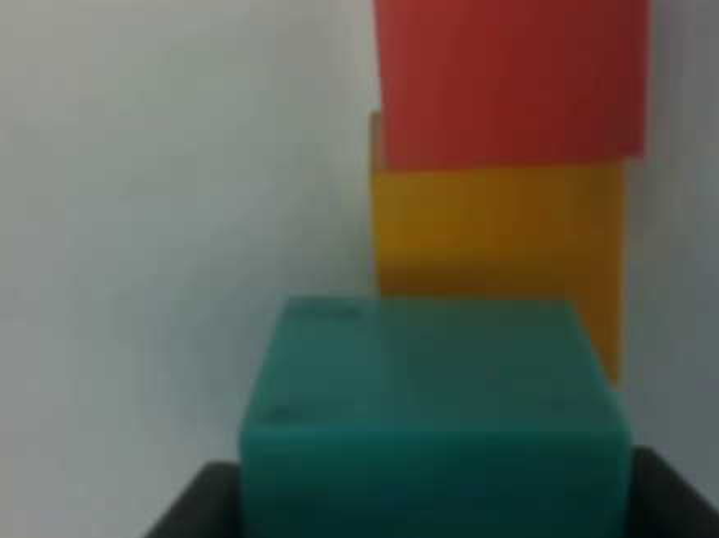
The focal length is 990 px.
Query: Give me the depth of the small teal plastic cube near (435, 474). Write numbers in words.
Result: one hundred twenty-three millimetres
Query: What's the 3D distance the small teal plastic cube near (435, 474) to the surface at (183, 191)? Write numbers in words.
Result: eighty-seven millimetres
Query: In the actual world, the surface at (514, 466) is how far from the surface at (371, 289)? Write numbers in words.
Result: seventy-seven millimetres
Query: For this image, determine the depth of the surface at (176, 45). Write numbers in words.
Result: one hundred seventy-eight millimetres
Query: Report the depth value at the surface at (36, 312). Write numbers in words.
Result: one hundred ninety-five millimetres
